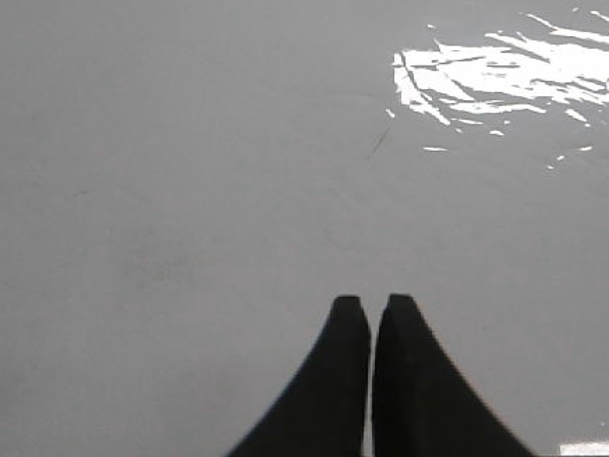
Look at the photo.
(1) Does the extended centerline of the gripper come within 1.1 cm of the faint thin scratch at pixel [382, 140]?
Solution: No
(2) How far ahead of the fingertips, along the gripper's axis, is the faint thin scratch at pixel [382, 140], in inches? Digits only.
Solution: 6.8
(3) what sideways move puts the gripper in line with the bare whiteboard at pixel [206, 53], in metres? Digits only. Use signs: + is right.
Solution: -0.070
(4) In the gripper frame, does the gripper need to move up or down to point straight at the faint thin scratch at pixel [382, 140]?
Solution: down
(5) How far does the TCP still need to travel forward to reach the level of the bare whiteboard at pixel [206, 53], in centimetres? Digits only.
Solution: 20.1
